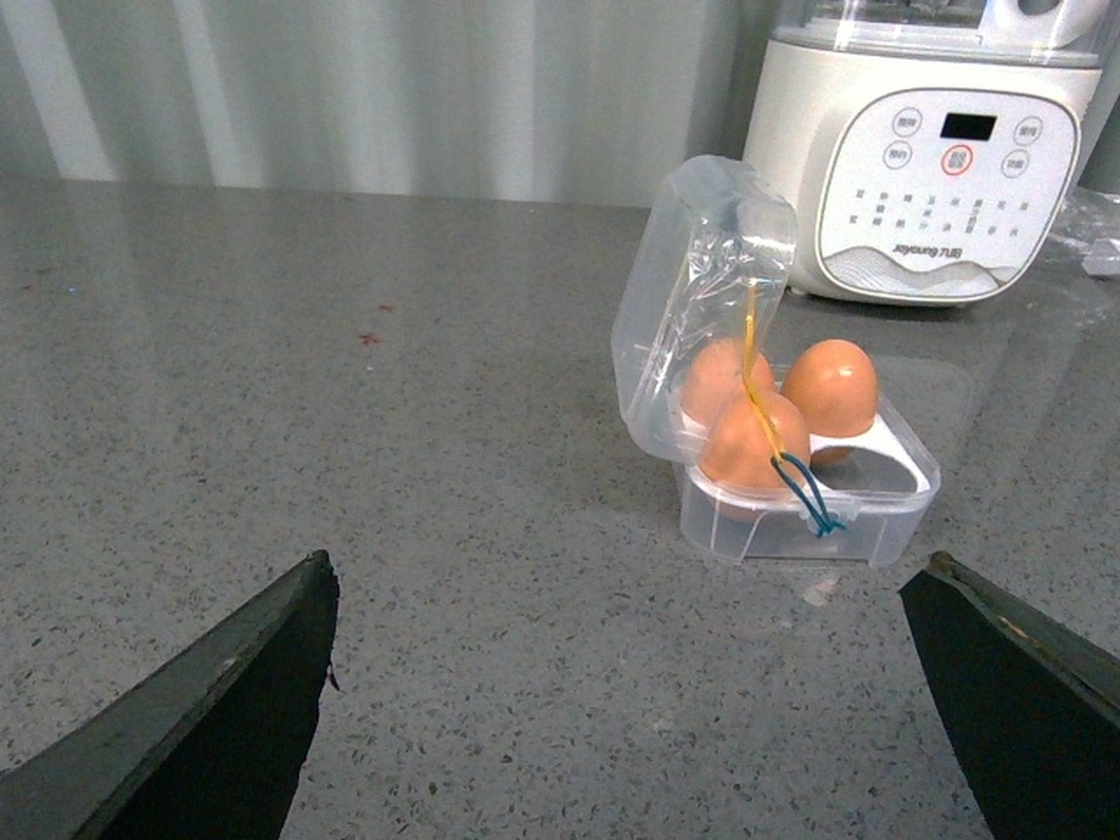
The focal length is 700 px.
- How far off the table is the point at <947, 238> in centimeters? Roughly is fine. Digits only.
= 7
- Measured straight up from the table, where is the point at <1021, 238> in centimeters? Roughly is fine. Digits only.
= 7
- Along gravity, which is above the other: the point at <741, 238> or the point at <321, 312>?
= point at <741, 238>
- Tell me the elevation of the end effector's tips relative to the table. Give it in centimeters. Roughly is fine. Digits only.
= 12
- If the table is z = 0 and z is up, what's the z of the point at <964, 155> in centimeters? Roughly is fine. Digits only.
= 12
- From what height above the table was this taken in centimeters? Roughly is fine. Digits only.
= 19
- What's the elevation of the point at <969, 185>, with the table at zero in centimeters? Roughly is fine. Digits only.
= 10
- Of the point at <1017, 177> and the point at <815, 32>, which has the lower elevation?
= point at <1017, 177>
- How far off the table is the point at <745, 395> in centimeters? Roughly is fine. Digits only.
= 6
